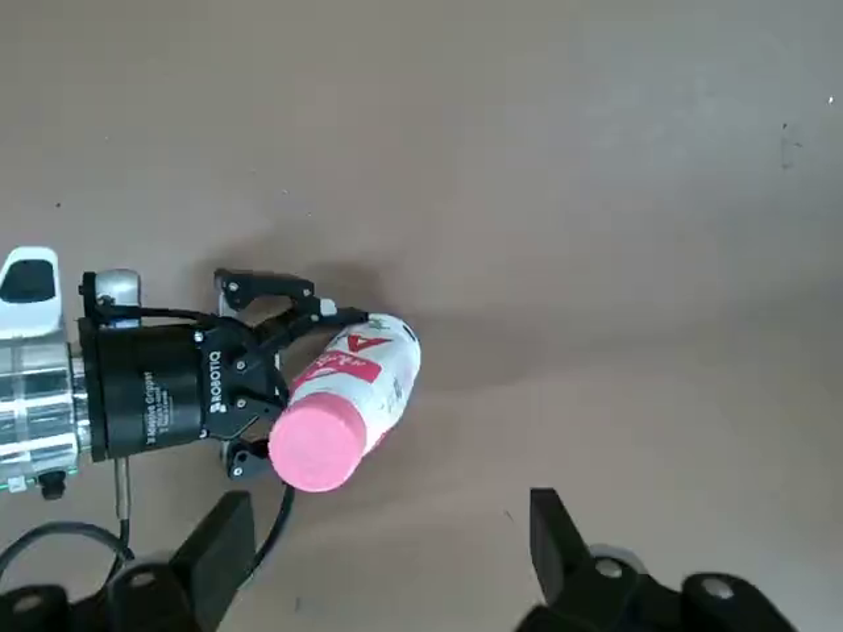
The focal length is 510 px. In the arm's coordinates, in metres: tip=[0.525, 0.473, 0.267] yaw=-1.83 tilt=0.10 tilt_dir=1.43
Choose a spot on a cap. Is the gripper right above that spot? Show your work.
Cap: pixel (314, 448)
Where the gripper would land: (443, 346)
Gap right in the picture ≈ -0.040 m
Gap up in the picture ≈ -0.003 m
Picture right, in the arm's axes = (cos(yaw), sin(yaw)) = (cos(-1.83), sin(-1.83)) = (-0.256, -0.967)
Picture up, in the arm's axes = (-sin(yaw), cos(yaw)) = (0.967, -0.256)
Move = gap right × picture right + gap up × picture up = -0.040 × (-0.256, -0.967) + (-0.003) × (0.967, -0.256) = (0.007, 0.039) m
Target = tip + move = (0.525, 0.473) + (0.007, 0.039) = (0.532, 0.512) m
Distance to move = √(0.007² + 0.039²) = 0.040 m
Lined up (within 0.02 m)? 0.040 ≥ 0.02, so no
